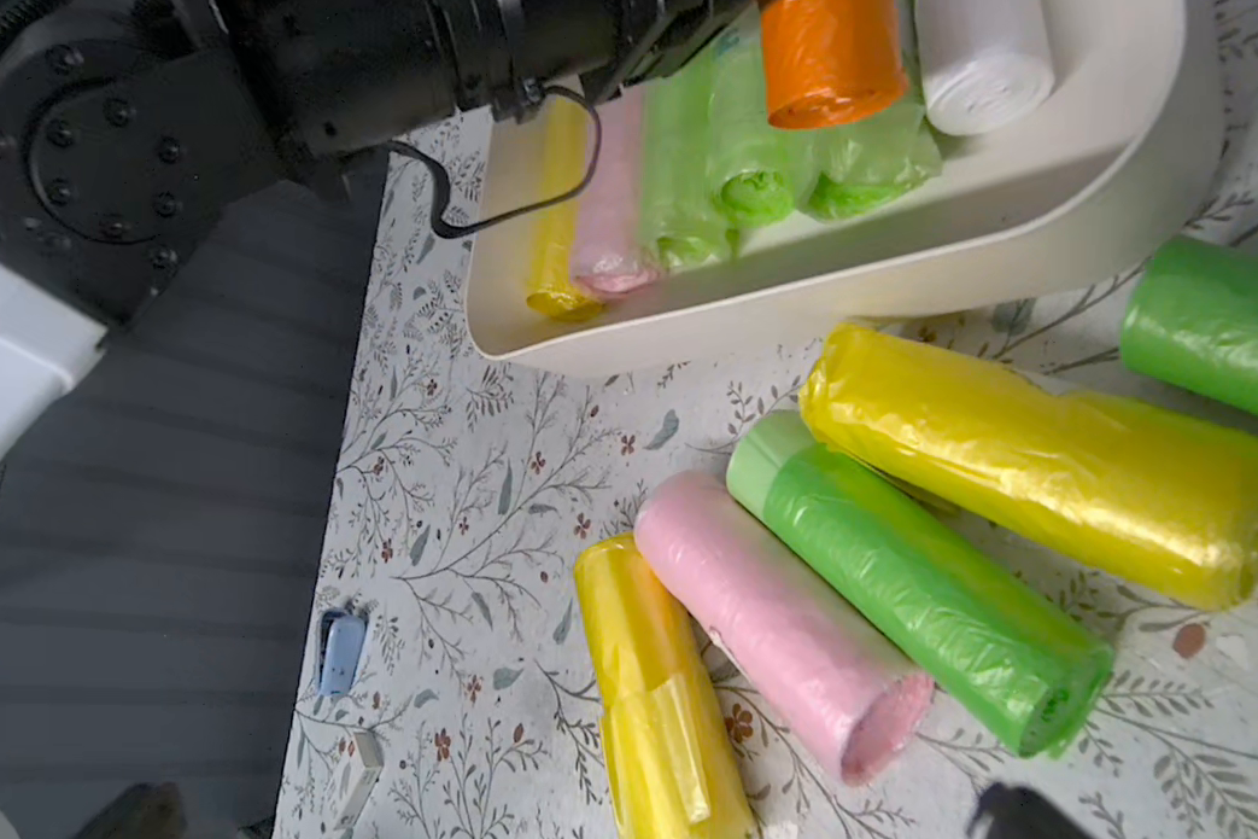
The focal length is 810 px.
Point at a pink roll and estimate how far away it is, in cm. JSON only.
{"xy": [844, 689], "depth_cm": 28.4}
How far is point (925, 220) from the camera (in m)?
0.35
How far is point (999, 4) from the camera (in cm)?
30.8
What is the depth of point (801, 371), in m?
0.39
